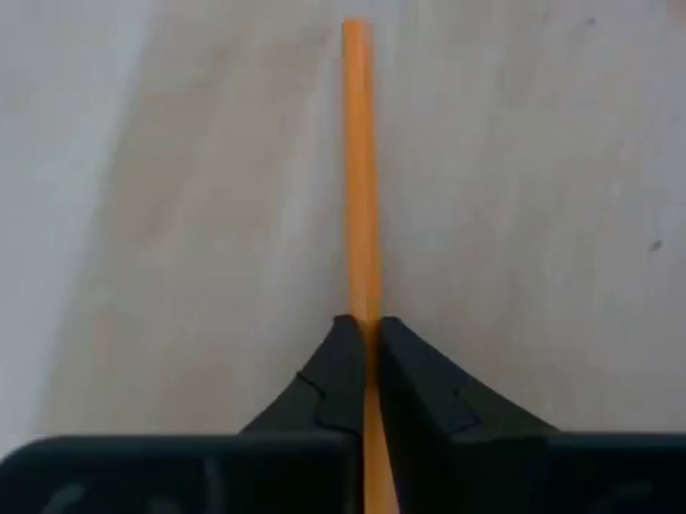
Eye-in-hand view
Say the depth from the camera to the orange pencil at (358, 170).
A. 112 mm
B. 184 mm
A.

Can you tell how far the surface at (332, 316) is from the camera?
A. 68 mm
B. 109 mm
B.

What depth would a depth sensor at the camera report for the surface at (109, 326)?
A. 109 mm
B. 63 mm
A.

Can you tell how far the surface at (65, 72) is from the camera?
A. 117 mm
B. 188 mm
A.

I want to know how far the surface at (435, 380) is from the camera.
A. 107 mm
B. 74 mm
B.

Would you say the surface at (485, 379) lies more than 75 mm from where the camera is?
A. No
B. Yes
B.

